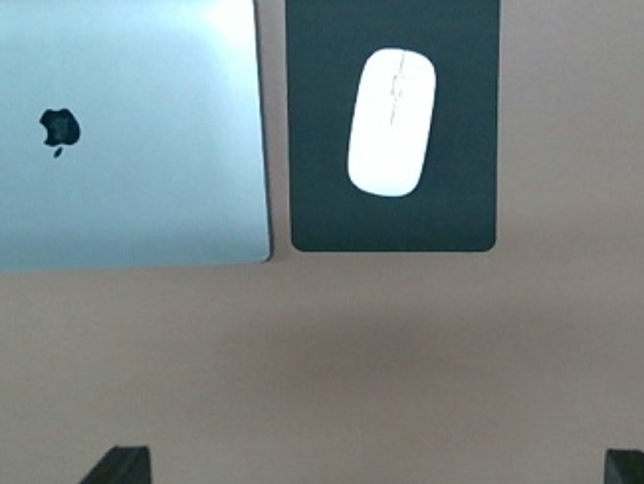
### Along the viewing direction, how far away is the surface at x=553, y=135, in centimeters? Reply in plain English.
The estimated depth of the surface at x=553, y=135 from the camera is 57.8 cm.

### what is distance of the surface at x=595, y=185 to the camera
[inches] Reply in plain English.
In camera coordinates, the surface at x=595, y=185 has a depth of 23.0 in.

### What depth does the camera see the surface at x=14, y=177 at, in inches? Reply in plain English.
From where the picture was taken, the surface at x=14, y=177 is about 24.9 in away.

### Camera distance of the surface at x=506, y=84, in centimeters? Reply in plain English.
The camera is separated from the surface at x=506, y=84 by 57.2 cm.

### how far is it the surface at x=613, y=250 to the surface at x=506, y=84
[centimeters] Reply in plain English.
The surface at x=613, y=250 and the surface at x=506, y=84 are 16.0 cm apart.

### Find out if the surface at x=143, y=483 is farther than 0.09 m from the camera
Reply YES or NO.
YES

